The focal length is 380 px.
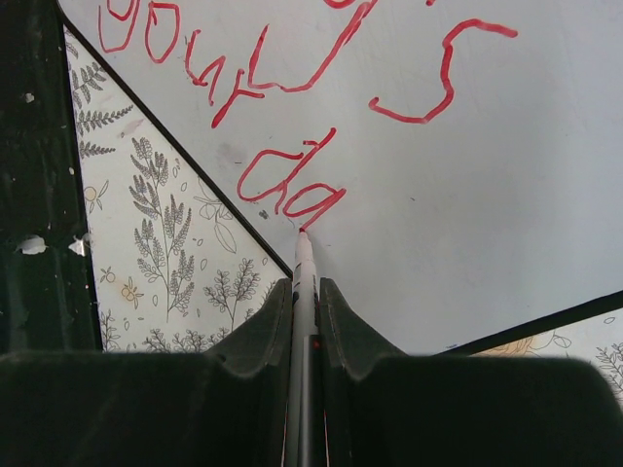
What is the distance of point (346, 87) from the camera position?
0.144 meters

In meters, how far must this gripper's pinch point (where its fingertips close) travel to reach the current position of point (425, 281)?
0.056

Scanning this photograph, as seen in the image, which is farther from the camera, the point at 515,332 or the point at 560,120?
the point at 515,332

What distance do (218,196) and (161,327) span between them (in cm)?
8.6

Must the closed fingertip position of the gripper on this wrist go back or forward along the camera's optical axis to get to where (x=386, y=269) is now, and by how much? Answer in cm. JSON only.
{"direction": "forward", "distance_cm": 2.8}

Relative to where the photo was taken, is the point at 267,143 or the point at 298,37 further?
the point at 267,143

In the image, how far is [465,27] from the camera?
0.114 metres

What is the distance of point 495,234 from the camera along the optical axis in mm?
142

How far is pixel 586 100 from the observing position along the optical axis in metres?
0.108

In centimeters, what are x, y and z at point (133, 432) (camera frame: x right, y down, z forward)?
(-1.4, 1.5, 3.0)

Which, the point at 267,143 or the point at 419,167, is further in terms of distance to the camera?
the point at 267,143

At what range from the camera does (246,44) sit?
0.523 ft

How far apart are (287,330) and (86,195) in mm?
193

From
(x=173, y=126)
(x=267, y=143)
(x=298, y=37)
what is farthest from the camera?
(x=173, y=126)

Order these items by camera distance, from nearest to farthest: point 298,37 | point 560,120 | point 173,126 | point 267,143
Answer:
point 560,120, point 298,37, point 267,143, point 173,126

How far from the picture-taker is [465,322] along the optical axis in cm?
16.7

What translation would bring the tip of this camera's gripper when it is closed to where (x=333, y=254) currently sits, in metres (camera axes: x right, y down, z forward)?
(0.012, -0.011, 0.042)

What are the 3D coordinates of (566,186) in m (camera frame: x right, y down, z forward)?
(0.082, -0.017, 0.121)

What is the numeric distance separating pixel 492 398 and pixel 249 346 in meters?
0.058

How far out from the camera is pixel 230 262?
0.227m

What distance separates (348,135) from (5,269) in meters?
0.228

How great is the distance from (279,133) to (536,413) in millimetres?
159

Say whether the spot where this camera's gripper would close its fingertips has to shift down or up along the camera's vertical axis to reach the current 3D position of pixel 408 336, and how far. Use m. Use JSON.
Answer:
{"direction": "down", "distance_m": 0.029}

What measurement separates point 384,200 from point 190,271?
5.05 inches

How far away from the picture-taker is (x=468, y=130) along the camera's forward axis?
5.06 inches

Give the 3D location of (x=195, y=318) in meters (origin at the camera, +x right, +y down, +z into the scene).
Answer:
(-0.070, 0.048, 0.228)

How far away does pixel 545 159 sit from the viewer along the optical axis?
0.397 feet
